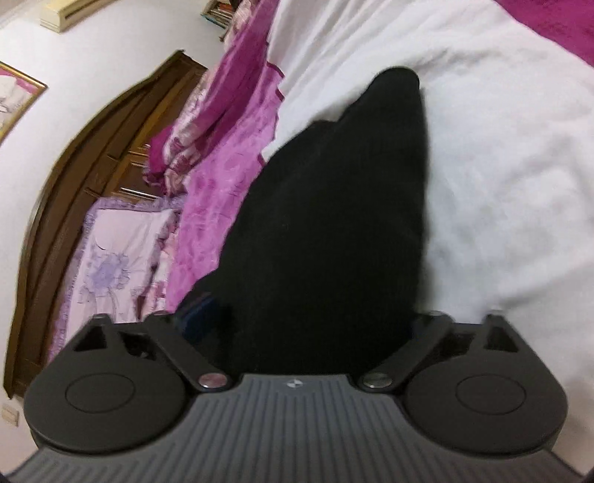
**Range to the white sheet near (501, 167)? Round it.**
4 inches

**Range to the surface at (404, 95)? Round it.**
6 inches

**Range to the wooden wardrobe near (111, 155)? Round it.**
45 inches

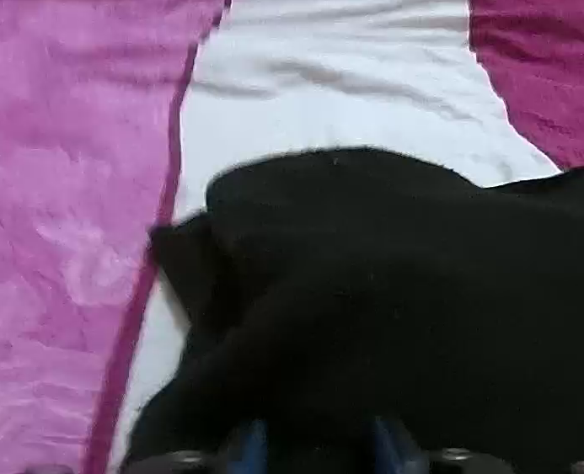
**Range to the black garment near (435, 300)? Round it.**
7 inches

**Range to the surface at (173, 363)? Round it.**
9 inches

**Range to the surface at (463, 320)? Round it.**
7 inches

